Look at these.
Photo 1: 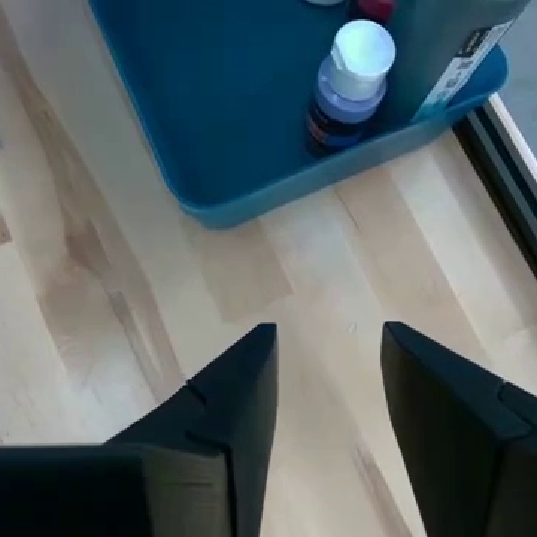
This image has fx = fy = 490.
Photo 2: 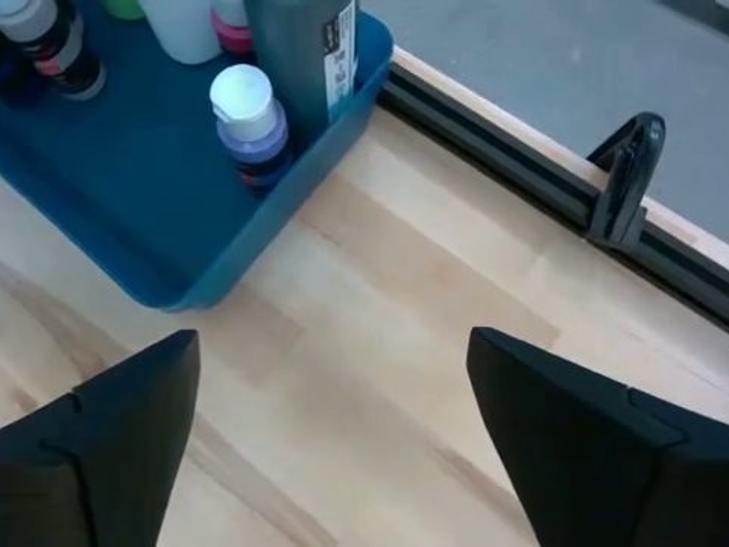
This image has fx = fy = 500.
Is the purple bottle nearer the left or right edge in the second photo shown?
left
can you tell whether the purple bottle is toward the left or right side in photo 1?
right
